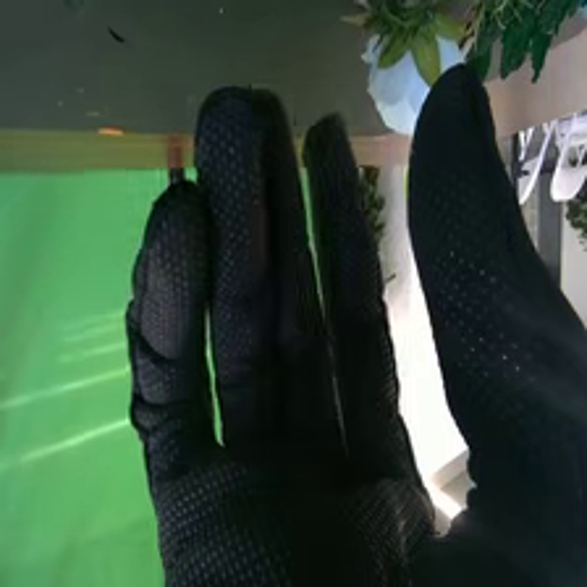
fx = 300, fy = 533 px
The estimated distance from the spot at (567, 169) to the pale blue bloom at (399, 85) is 308.0 cm.
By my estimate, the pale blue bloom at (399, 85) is 14.1 cm from the camera.
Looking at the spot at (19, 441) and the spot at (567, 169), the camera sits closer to the spot at (19, 441).
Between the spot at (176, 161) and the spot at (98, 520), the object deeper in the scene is the spot at (98, 520).
